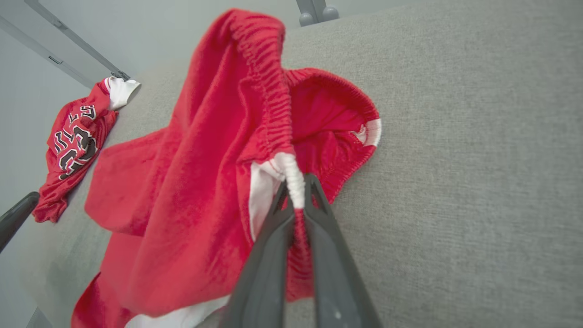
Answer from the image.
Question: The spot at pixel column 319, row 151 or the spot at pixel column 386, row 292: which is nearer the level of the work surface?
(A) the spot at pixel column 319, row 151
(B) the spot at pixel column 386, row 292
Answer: B

